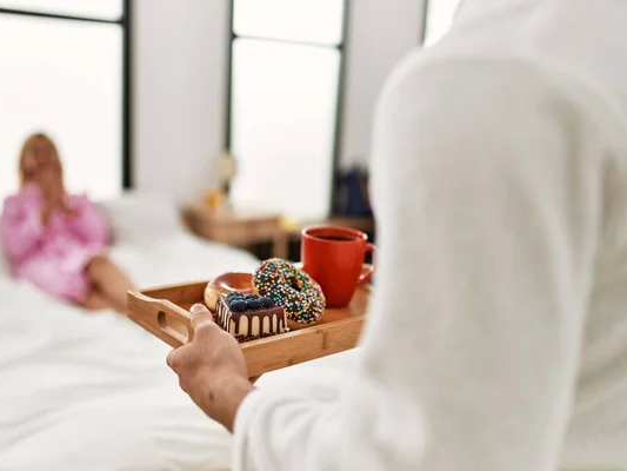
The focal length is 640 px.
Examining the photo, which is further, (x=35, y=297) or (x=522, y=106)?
(x=35, y=297)

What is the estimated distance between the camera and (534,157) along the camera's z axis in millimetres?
451

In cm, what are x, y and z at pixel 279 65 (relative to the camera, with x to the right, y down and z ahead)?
(-23, -114, 429)

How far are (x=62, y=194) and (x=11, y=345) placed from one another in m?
1.31

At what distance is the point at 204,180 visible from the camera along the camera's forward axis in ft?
13.4

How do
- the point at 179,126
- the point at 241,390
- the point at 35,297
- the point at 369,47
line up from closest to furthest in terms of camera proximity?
the point at 241,390, the point at 35,297, the point at 179,126, the point at 369,47

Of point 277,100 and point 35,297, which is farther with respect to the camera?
point 277,100

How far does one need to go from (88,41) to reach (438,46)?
3.42 m

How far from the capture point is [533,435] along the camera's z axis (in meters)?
0.47

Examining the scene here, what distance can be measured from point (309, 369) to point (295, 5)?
12.4ft

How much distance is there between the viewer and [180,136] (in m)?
3.91

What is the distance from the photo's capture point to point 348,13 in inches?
177

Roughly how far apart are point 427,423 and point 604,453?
8.7 inches

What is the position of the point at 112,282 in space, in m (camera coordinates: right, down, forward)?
(-0.85, 0.20, 2.68)

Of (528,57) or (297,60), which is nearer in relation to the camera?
(528,57)

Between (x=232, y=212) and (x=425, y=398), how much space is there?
11.3 ft

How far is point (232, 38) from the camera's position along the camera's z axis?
3.96 metres

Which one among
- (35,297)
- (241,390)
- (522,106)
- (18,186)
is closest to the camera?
(522,106)

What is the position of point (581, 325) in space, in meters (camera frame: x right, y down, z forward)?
(0.21, 0.07, 0.50)

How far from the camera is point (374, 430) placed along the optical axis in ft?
1.61

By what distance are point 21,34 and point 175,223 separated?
1.24m

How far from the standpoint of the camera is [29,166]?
3028 mm

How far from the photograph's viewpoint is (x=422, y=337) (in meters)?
0.47
